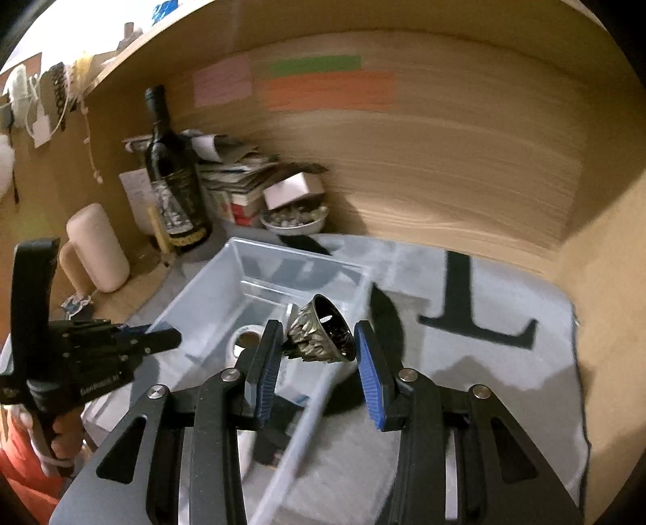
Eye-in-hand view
bin in view: Yes
dark ornate metal cup pixel: <324, 336>
depth to point <474, 128>: 254 mm
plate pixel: Not in frame
